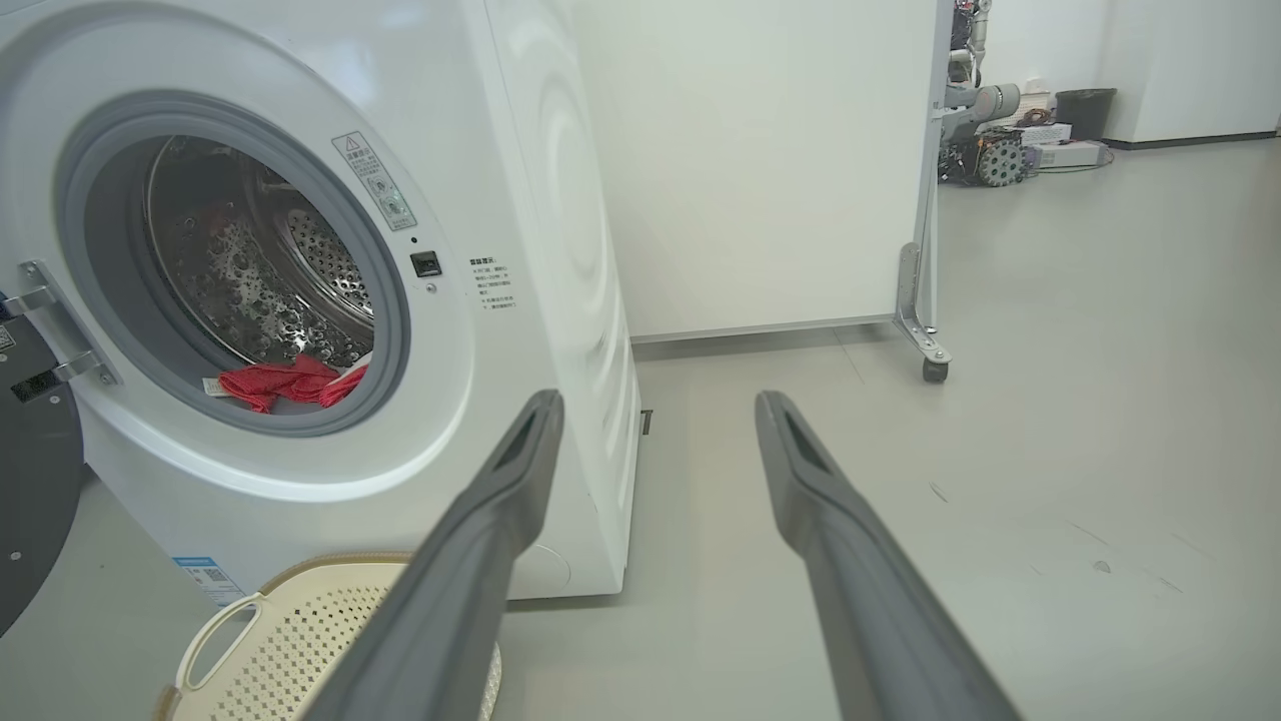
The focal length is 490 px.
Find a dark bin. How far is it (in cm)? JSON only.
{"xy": [1087, 109], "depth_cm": 204.3}
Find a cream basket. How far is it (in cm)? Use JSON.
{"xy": [289, 640], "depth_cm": 55.7}
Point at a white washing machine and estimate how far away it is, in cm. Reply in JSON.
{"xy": [541, 200], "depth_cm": 44.0}
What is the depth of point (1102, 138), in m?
2.108
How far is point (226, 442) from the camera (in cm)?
53.0
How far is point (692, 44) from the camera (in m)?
0.781
